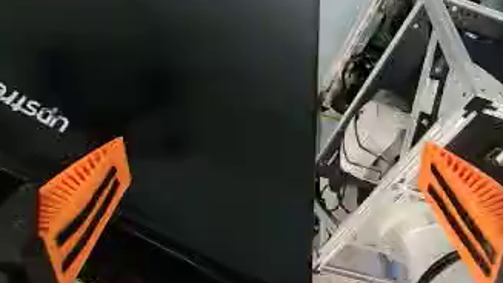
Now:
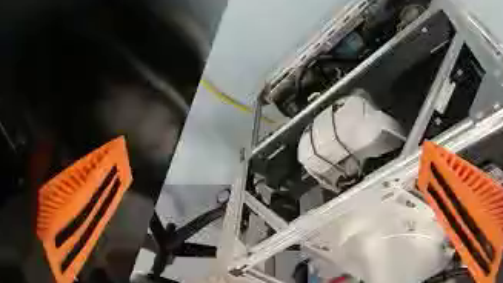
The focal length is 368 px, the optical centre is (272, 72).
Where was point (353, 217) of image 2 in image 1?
[384, 215]
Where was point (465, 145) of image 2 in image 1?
[444, 145]
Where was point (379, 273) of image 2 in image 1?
[415, 262]
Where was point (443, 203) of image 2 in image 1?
on the gripper
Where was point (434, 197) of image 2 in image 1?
on the gripper
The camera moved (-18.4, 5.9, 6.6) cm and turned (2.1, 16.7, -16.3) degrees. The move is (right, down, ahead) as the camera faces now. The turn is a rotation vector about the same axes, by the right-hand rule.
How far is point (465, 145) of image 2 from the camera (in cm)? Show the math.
Same point in image 1: (444, 145)
Lens distortion: small
Without the rotation = (444, 145) rotated by (-2.1, -16.7, 16.3) degrees = (302, 181)
Shift in x = 302 - 465 = -163 px
Pixels from centre = 302 - 272 = 30 px
Depth = (focal length · move right - pixels from centre · move ahead) / shift = (368 · (-18.4) - 30 · 6.6) / (-163) = (-6771.2 - 198) / (-163) = -6969.2 / (-163) = 42.8 cm
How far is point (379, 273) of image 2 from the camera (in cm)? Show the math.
Same point in image 1: (415, 262)
Lens distortion: small
Without the rotation = (415, 262) rotated by (-2.1, -16.7, 16.3) degrees = (246, 287)
Shift in x = 246 - 379 = -133 px
Pixels from centre = 246 - 272 = -26 px
Depth = (focal length · move right - pixels from centre · move ahead) / shift = (368 · (-18.4) - (-26) · 6.6) / (-133) = (-6771.2 - (-171.6)) / (-133) = -6599.6 / (-133) = 49.6 cm
